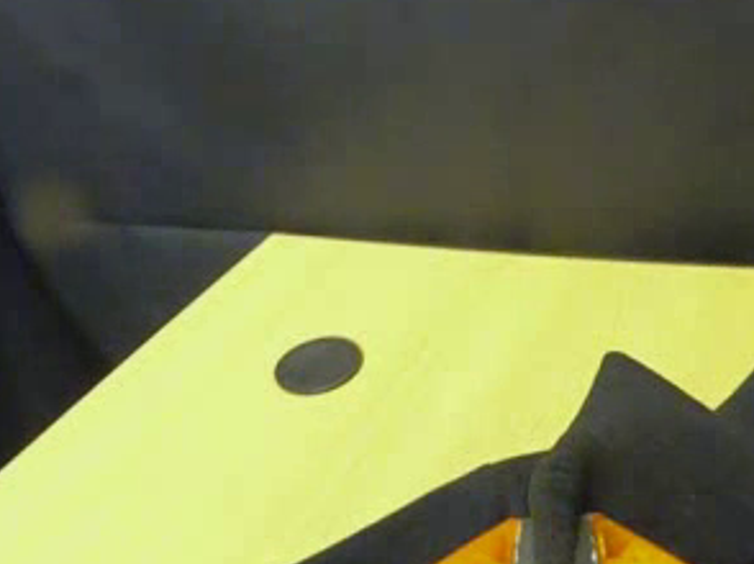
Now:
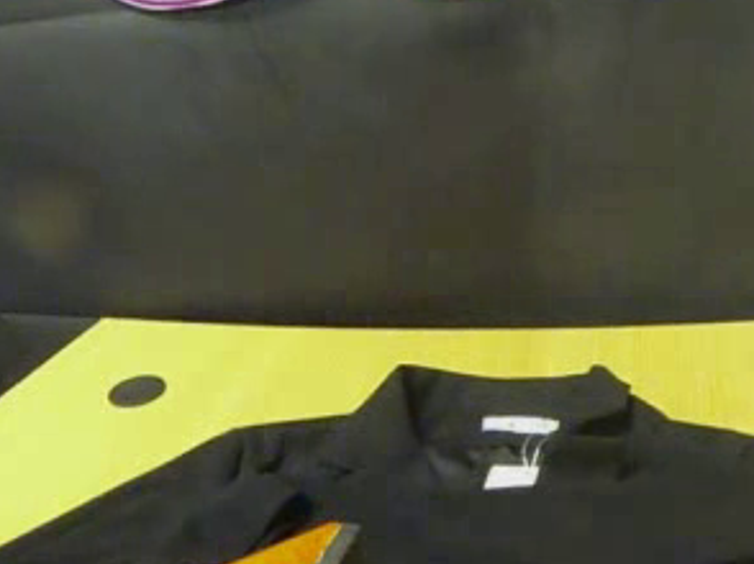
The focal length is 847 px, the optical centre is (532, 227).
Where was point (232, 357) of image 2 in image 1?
[461, 309]
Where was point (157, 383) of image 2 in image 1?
[349, 351]
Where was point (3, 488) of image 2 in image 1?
[106, 550]
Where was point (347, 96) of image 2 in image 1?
out of view
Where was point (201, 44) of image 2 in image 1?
out of view
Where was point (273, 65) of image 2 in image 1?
out of view
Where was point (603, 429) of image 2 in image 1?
out of view
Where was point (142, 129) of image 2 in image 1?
out of view
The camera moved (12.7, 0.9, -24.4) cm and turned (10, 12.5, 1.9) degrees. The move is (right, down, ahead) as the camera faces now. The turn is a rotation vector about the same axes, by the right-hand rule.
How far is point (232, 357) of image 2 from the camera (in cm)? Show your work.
Match in image 1: (461, 309)
Lens distortion: too large to triangulate
Estimated depth ≈ 68.9 cm
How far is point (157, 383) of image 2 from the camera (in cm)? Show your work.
Match in image 1: (349, 351)
Lens distortion: too large to triangulate
Estimated depth ≈ 64.5 cm
